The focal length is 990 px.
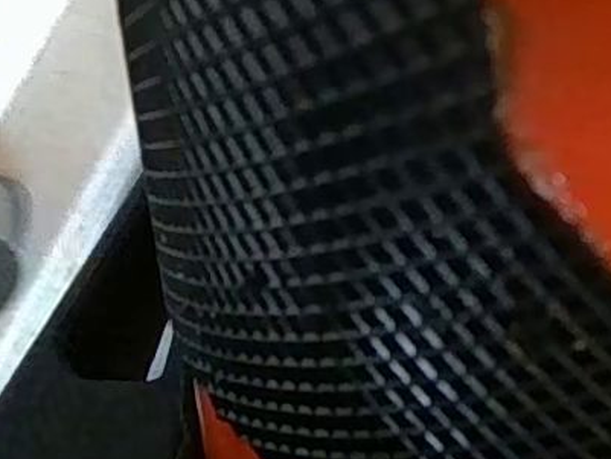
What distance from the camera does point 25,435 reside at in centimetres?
8.8

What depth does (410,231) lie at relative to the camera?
61 millimetres

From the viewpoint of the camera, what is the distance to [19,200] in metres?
0.486

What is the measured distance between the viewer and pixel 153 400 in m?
0.090

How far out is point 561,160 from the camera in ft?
0.185

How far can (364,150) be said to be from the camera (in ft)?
0.194

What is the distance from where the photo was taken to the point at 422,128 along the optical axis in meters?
0.057

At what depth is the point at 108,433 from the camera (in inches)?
3.44

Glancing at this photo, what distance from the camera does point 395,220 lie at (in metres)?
0.061
